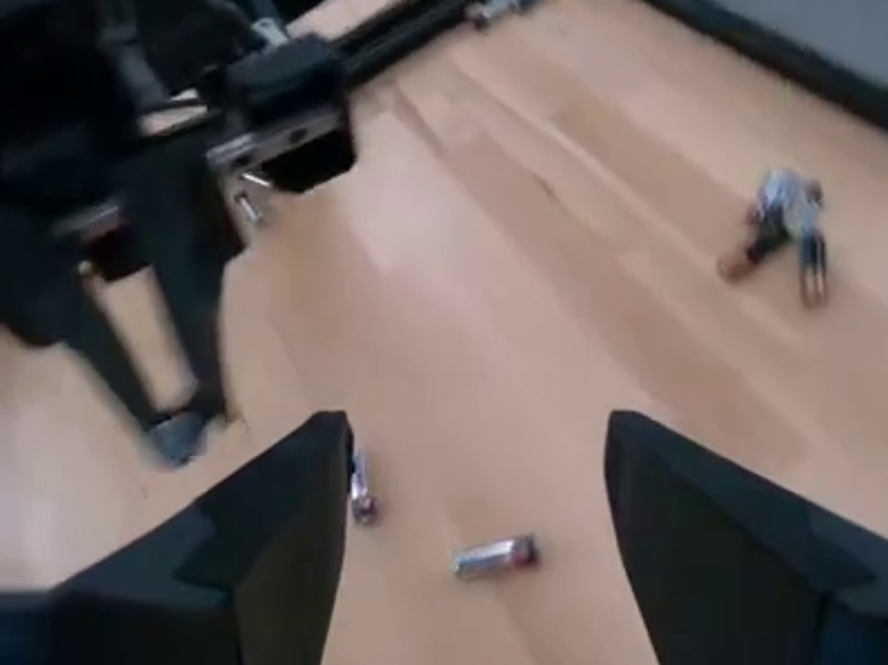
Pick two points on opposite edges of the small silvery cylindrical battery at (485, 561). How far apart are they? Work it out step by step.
Real size ≈ 5.0 cm
Opposite edges: (454, 569), (538, 548)
Apparent size = √((538 − 454)² + (569 − 548)²) = 87 px
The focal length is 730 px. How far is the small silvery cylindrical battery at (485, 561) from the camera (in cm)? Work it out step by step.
Depth = focal length × real size / apparent size = 730 × 5.0 / 87 = 42.0 cm
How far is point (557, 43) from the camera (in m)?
0.669
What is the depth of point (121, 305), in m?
0.668
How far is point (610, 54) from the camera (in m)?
0.632
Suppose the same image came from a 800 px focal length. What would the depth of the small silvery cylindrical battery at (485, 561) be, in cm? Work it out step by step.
Depth = focal length × real size / apparent size = 800 × 5.0 / 87 = 46.0 cm
